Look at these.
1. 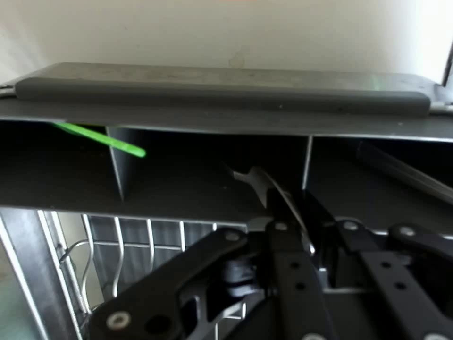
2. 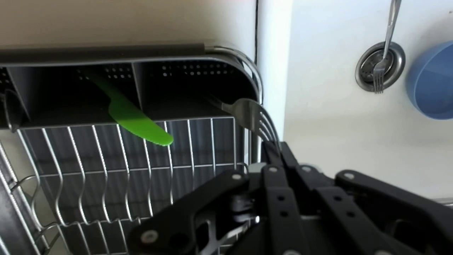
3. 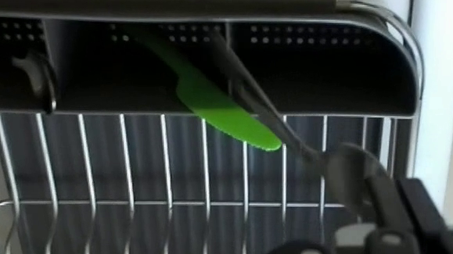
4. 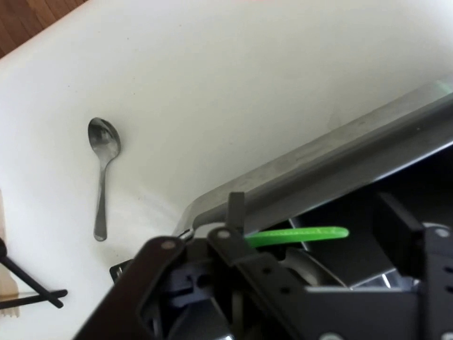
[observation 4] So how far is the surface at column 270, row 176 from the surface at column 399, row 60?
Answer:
0.170 m
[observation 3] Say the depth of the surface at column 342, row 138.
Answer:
0.438 m
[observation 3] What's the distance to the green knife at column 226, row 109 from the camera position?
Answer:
0.317 m
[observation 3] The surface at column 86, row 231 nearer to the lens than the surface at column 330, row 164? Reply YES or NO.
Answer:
NO
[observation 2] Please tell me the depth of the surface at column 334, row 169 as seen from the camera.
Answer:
0.664 m
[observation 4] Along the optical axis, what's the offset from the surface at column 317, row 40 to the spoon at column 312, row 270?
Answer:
-0.119 m
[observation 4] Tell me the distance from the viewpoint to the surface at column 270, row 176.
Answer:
0.212 m
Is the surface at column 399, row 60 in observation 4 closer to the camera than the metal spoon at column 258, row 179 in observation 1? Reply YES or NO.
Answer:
NO
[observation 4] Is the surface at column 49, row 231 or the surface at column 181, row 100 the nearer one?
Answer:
The surface at column 181, row 100
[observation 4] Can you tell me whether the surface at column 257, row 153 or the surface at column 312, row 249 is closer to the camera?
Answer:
The surface at column 312, row 249
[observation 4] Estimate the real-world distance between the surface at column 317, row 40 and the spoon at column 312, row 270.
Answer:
0.202 m
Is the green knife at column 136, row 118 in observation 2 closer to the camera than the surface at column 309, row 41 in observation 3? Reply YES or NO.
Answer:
YES
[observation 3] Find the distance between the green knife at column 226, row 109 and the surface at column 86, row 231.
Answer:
0.227 m
